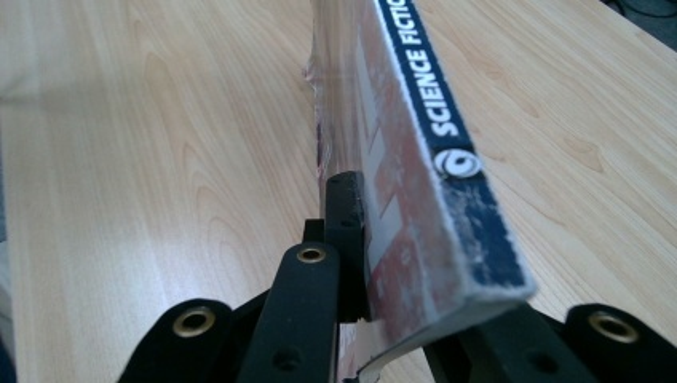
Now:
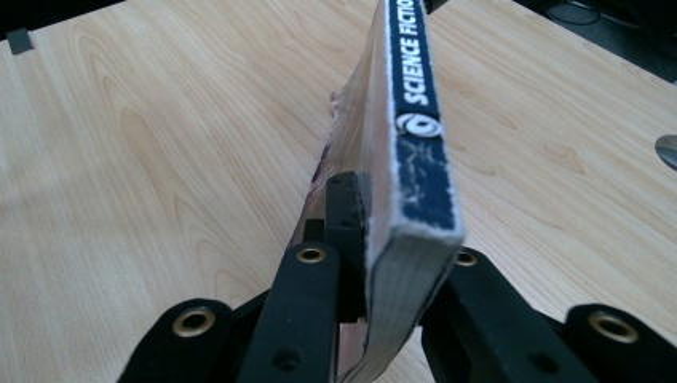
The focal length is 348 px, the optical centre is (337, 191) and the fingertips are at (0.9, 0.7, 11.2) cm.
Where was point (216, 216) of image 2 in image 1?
[219, 166]
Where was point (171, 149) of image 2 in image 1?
[188, 97]
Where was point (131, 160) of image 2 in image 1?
[150, 104]
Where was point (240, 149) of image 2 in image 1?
[252, 104]
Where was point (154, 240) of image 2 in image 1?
[159, 181]
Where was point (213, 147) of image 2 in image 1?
[227, 100]
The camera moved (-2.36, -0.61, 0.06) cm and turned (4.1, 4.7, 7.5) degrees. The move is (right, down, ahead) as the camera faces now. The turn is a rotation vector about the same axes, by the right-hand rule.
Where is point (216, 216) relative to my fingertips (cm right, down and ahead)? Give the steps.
Match in image 1: (219, 166)
Lens distortion: small
Without the rotation = (219, 166) rotated by (-4.1, -4.7, -7.5) degrees = (186, 208)
Disparity in x = 186 − 216 = -30 px
Pixels from centre = 186 − 337 = -151 px
Depth = (focal length × move right − pixels from centre × move ahead) / disparity = (348 × (-2.36) − (-151) × 0.06) / (-30) = (-821.28 − (-9.06)) / (-30) = -812.22 / (-30) = 27.1 cm
Right of the camera = (x − centre x) × depth / focal length = (216 − 337) × 27.1 / 348 = -9.4 cm
Down from the camera = (y − centre y) × depth / focal length = (216 − 191) × 27.1 / 348 = 1.9 cm
From the fingertips = (right, down, depth) − fingertips = (-9.4, 1.9, 27.1) − (0.9, 0.7, 11.2) = (-10.3, 1.2, 15.9) cm
Between the fingers? no
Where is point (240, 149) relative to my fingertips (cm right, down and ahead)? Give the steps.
Match in image 1: (252, 104)
Lens distortion: small
Without the rotation = (252, 104) rotated by (-4.1, -4.7, -7.5) degrees = (213, 142)
Disparity in x = 213 − 240 = -27 px
Pixels from centre = 213 − 337 = -124 px
Depth = (focal length × move right − pixels from centre × move ahead) / disparity = (348 × (-2.36) − (-124) × 0.06) / (-27) = (-821.28 − (-7.44)) / (-27) = -813.84 / (-27) = 30.1 cm
Right of the camera = (x − centre x) × depth / focal length = (240 − 337) × 30.1 / 348 = -8.4 cm
Down from the camera = (y − centre y) × depth / focal length = (149 − 191) × 30.1 / 348 = -3.6 cm
From the fingertips = (right, down, depth) − fingertips = (-8.4, -3.6, 30.1) − (0.9, 0.7, 11.2) = (-9.3, -4.3, 18.9) cm
Between the fingers? no
